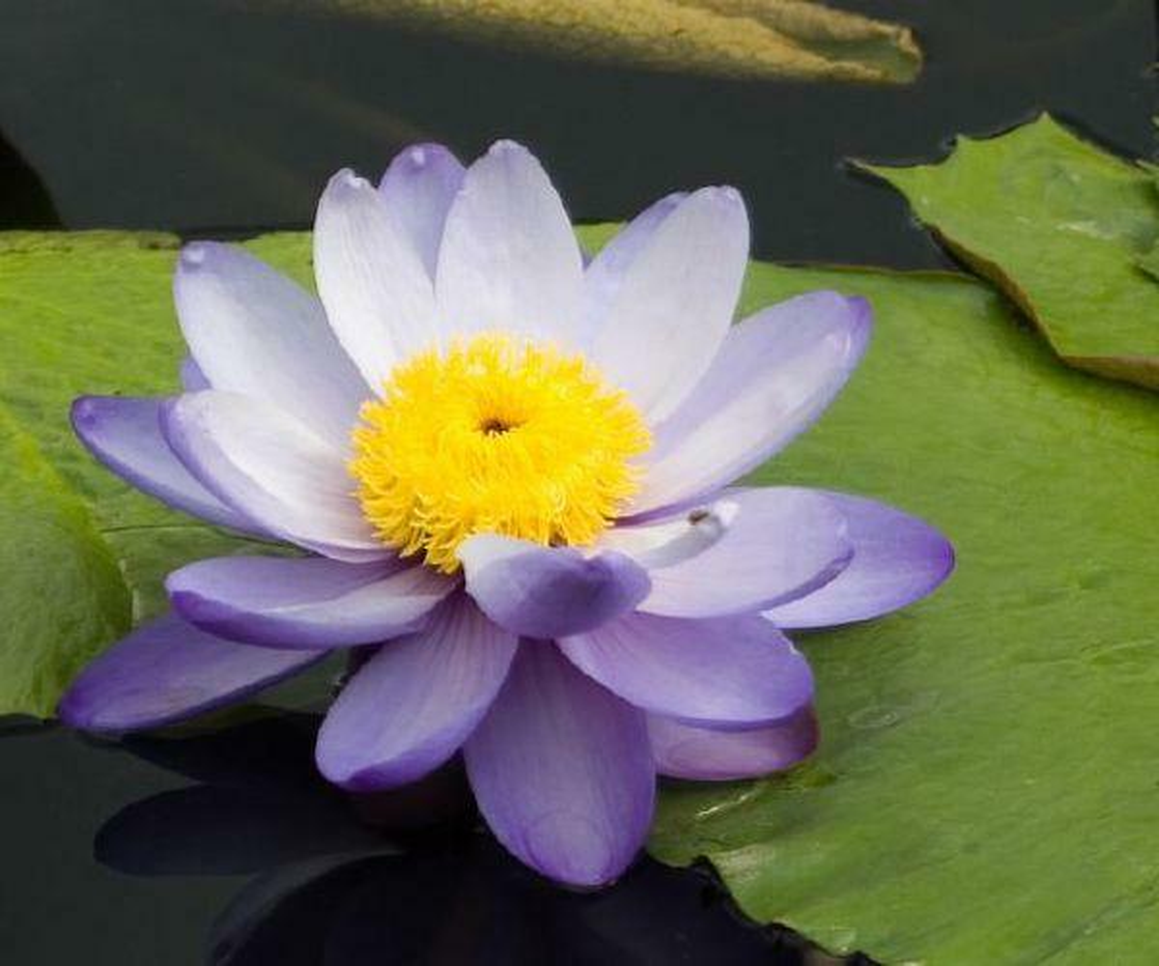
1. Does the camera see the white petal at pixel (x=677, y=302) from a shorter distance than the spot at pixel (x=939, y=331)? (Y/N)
Y
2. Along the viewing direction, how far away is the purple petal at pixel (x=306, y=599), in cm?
40.9 cm, roughly.
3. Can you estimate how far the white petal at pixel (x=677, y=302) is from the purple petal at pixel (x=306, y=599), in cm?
8.0 cm
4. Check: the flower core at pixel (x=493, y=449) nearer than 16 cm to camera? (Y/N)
N
